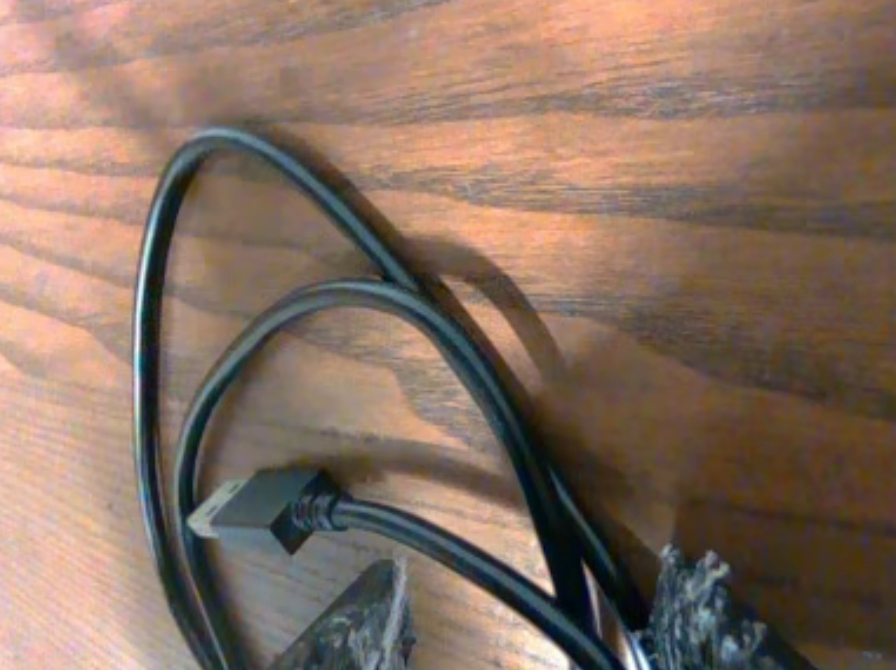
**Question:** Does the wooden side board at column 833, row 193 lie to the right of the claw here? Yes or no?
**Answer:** Yes

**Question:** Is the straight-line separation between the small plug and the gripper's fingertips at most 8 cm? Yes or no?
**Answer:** Yes

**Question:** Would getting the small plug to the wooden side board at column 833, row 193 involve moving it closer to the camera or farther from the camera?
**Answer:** Closer

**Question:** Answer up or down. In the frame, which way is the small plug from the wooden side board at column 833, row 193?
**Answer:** Down

